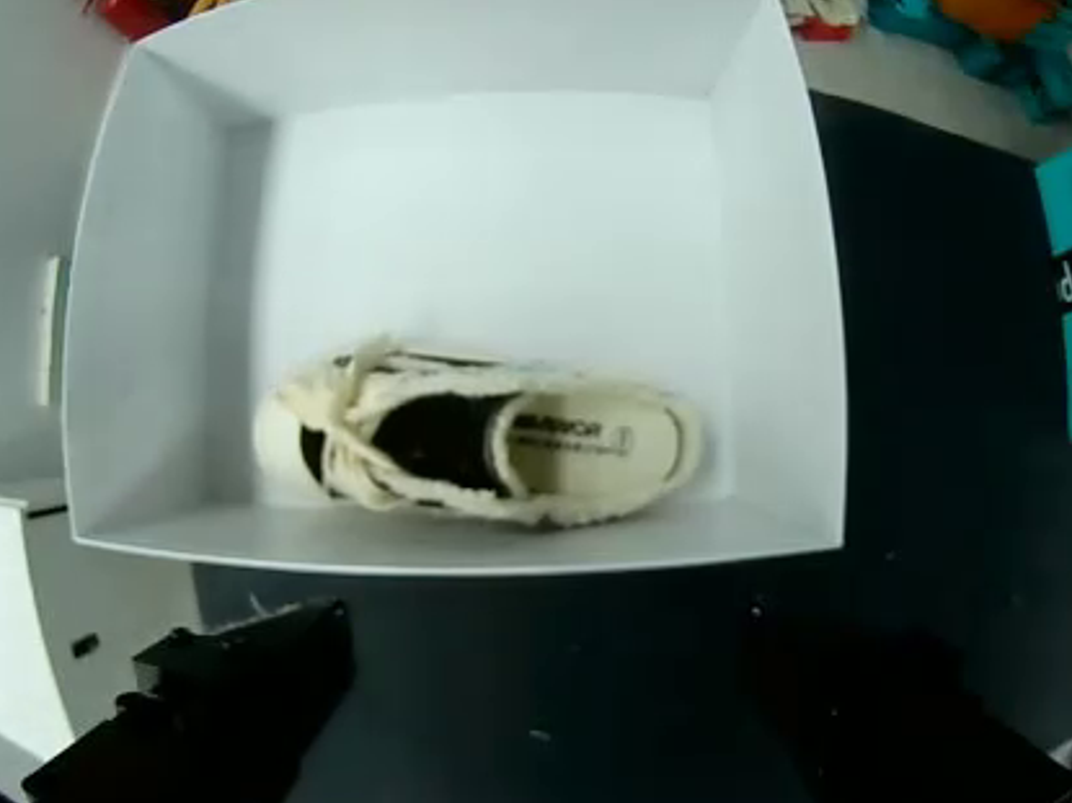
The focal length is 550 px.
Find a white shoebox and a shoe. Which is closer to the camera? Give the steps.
White shoebox: at (543, 158), depth ≈ 34.1 cm
Shoe: at (383, 429), depth ≈ 28.2 cm
Compare the depths: 28.2 < 34.1
Closer to the camera: shoe
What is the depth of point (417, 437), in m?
0.280
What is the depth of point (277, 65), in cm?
27.2
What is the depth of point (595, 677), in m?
0.345
